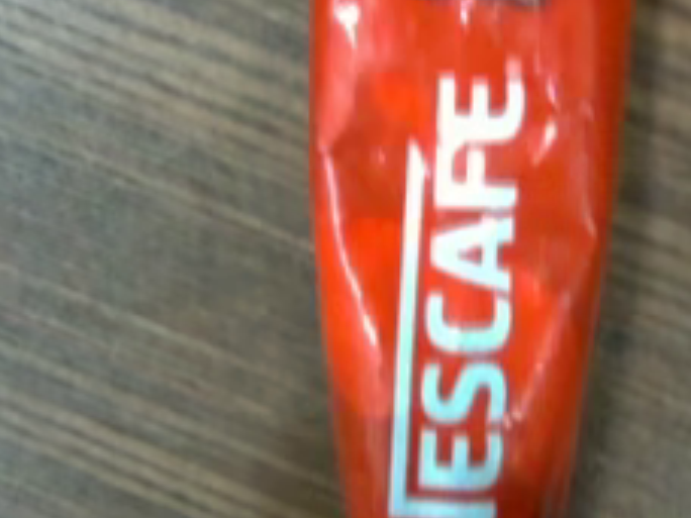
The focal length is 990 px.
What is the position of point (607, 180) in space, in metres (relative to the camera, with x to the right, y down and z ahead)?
(0.024, -0.007, 0.087)

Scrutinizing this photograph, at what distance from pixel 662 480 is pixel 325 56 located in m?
0.056

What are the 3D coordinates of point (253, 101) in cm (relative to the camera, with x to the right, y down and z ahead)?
(-0.9, -1.6, 10.0)

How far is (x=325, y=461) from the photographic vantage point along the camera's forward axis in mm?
106

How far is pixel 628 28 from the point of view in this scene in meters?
0.088

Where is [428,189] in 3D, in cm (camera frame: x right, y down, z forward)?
(0.7, -0.6, 8.5)

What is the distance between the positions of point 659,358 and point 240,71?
5.2 cm

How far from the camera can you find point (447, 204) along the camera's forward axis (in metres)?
0.085

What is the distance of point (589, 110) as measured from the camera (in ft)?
0.277

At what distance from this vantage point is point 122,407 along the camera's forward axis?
10.8 cm

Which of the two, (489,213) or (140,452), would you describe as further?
(140,452)

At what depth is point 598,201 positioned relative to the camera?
0.284 feet

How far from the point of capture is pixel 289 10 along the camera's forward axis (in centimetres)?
9.8

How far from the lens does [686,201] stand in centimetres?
9.6

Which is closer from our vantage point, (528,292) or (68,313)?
(528,292)

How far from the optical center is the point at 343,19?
0.086 metres

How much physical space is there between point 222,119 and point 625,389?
0.163ft

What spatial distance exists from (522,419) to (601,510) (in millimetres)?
24

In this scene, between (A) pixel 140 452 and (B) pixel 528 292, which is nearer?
(B) pixel 528 292

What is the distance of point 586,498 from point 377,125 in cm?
4.7
